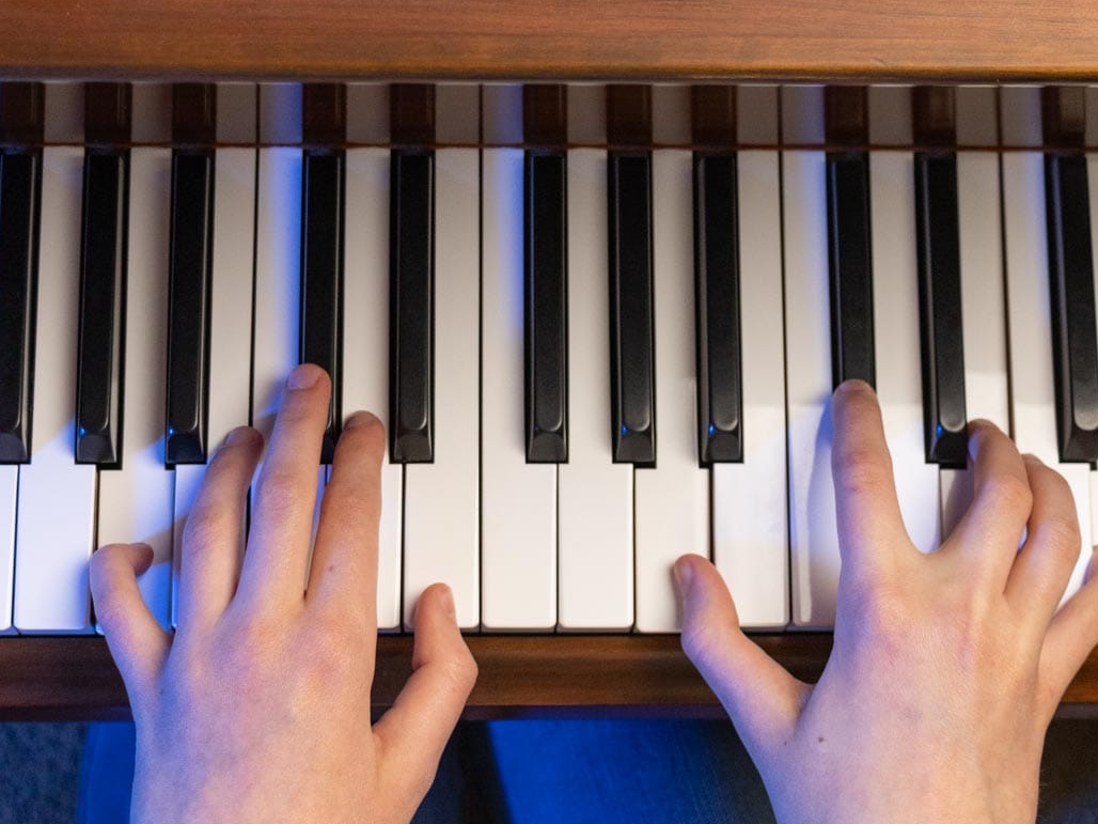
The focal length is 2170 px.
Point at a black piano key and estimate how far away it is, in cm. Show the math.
Pixel: (632, 311)
Endpoints: (629, 153), (632, 465)
Apparent span = √((632 - 629)² + (465 - 153)²) = 312 px
Actual span ≈ 9.7 cm
Distance from the camera = focal length · actual span / apparent span = 2170 · 9.7 / 312 = 67.5 cm
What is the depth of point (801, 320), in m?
0.682
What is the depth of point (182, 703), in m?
0.626
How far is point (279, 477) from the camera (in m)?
0.642
